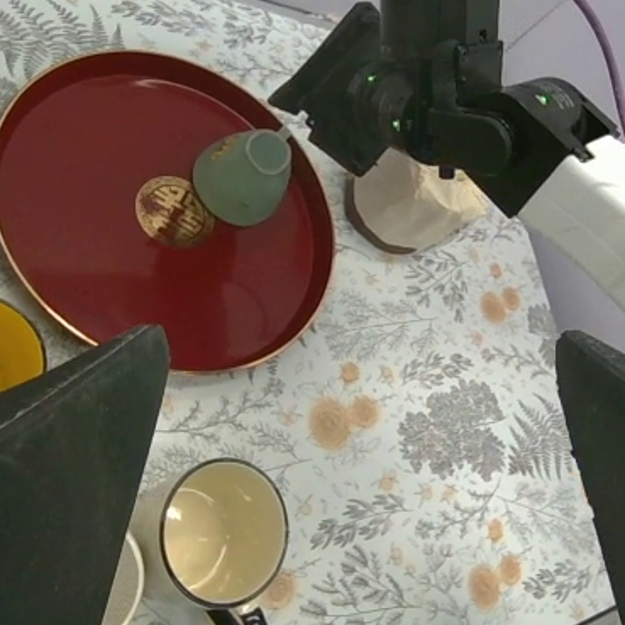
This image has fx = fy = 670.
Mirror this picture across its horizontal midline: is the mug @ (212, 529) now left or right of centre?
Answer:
Left.
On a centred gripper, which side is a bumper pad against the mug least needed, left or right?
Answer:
Right.
